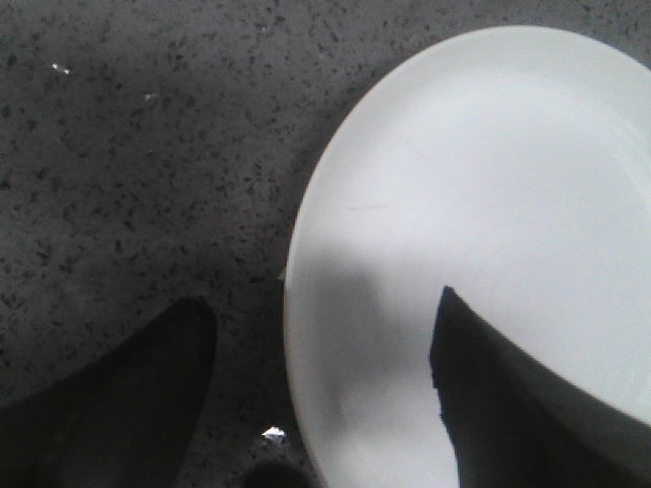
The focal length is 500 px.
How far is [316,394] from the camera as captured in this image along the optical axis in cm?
14.5

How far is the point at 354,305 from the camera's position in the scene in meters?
0.159

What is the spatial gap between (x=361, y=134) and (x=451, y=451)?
0.105 m

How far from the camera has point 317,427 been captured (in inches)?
5.55

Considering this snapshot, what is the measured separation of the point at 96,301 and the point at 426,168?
0.110 m

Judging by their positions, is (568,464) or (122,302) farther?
(122,302)

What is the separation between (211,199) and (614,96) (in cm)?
15.0

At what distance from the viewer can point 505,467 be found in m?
0.080

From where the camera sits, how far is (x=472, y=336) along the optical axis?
0.098m

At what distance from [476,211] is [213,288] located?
0.309 feet

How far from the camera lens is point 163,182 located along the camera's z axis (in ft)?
0.484

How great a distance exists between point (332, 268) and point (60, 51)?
10.1 cm

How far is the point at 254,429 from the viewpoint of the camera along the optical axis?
0.478ft

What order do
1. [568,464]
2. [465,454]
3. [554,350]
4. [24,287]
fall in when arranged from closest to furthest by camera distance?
[568,464] < [465,454] < [24,287] < [554,350]

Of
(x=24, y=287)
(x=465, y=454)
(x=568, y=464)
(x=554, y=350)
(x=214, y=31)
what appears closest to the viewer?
(x=568, y=464)

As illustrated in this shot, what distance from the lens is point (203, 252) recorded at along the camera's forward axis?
0.486ft

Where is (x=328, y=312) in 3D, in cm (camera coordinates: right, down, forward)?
(0.1, 2.8, 15.6)

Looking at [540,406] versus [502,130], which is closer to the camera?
[540,406]

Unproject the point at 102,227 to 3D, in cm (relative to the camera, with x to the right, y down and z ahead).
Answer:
(-6.3, 0.2, 14.1)

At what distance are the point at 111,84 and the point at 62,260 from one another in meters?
0.052

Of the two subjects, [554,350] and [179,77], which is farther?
[554,350]

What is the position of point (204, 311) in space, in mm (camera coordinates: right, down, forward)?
(-30, 22, 123)

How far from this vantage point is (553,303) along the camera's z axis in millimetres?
182
